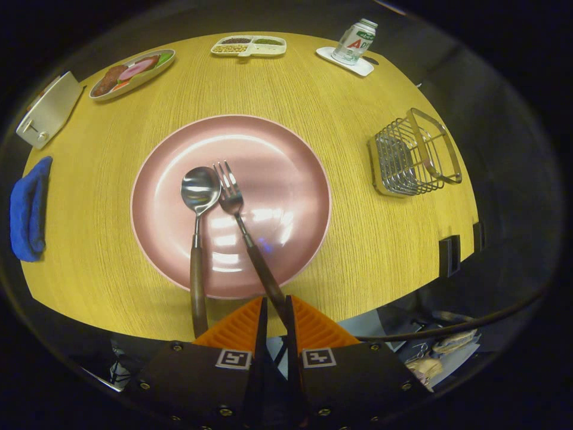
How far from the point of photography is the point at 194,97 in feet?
0.733

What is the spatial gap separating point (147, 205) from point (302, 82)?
0.331 meters

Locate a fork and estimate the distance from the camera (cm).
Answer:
(233,200), 19.1 cm

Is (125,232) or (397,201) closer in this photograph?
(125,232)

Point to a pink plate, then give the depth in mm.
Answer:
[289, 169], 214 mm

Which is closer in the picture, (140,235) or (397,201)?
(140,235)

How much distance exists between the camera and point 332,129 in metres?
0.255

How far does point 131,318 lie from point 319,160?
30.9cm

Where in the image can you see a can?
[354,40]

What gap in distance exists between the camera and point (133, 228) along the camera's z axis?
146 mm

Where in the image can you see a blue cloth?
[30,209]

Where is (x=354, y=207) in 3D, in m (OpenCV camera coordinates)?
(0.086, -0.011, 0.235)

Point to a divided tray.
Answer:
(249, 45)

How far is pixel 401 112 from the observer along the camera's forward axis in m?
0.314

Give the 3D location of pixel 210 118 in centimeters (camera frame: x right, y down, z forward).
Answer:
(-8.1, -12.2, 17.8)

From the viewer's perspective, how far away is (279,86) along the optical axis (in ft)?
0.847

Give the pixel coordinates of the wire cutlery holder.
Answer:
[415, 157]

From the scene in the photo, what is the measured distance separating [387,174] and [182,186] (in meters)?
0.239

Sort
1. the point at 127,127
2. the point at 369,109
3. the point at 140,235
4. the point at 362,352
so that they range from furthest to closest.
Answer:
the point at 369,109, the point at 127,127, the point at 140,235, the point at 362,352

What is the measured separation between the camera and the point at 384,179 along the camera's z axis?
0.742 feet

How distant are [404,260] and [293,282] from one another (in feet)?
0.552

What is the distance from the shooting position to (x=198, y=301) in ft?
0.461

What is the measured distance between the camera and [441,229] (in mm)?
268
